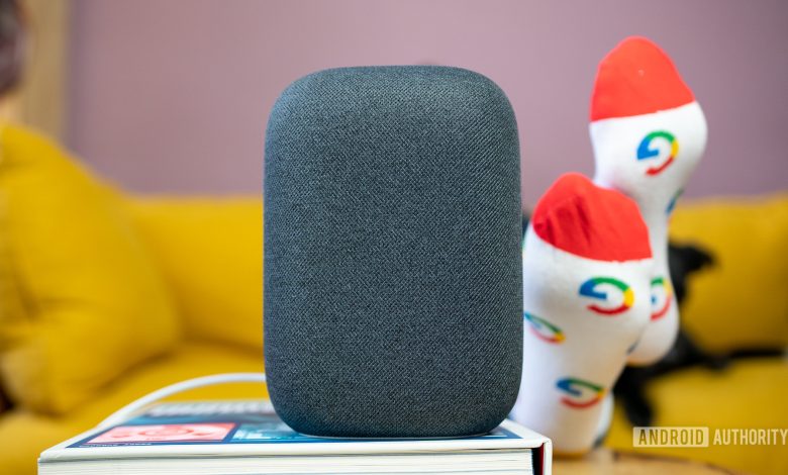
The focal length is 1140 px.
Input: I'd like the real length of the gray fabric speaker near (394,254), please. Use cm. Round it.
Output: 18 cm
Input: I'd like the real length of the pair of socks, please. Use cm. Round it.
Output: 24 cm
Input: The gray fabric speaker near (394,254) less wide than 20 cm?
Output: yes
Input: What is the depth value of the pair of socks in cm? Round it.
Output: 61 cm
